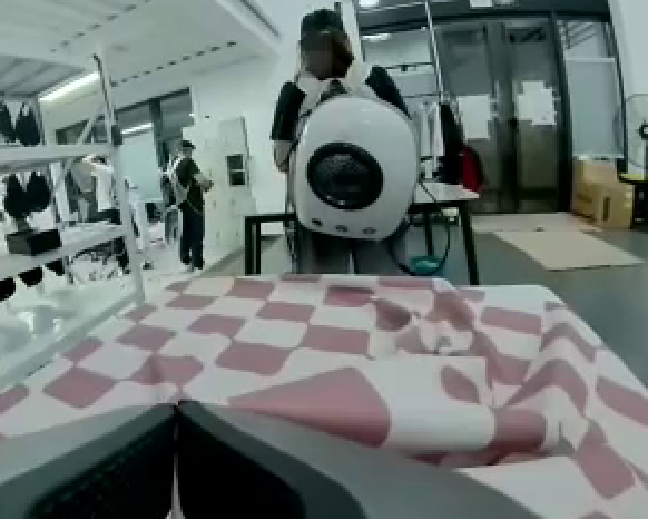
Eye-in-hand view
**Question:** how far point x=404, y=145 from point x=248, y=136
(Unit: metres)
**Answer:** ~3.88 m

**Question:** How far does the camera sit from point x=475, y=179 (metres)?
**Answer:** ~4.13 m

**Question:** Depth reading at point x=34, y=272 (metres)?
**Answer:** ~1.36 m

